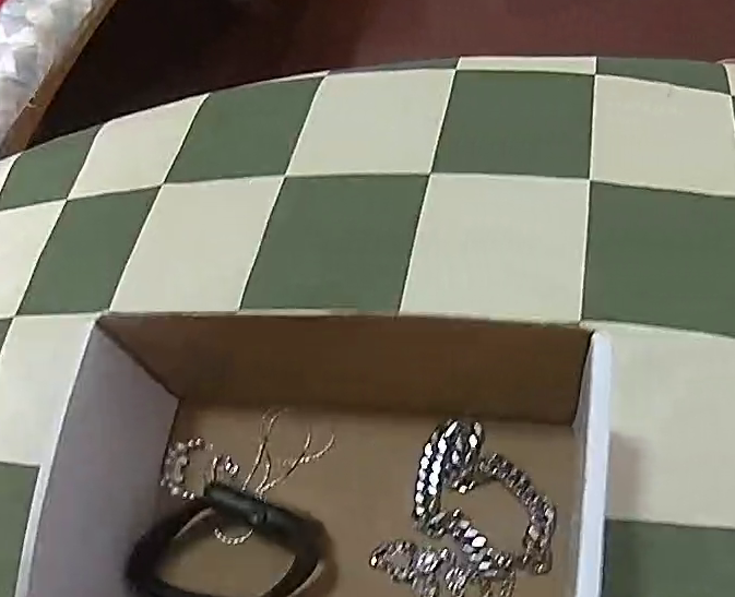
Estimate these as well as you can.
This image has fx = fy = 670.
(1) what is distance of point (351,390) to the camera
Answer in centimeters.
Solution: 25.4 cm
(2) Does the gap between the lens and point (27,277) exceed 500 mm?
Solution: no
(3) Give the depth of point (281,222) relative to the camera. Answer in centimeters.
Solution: 33.7 cm
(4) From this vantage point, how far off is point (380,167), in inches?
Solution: 13.5 in
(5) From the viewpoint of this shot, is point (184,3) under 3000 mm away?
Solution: yes
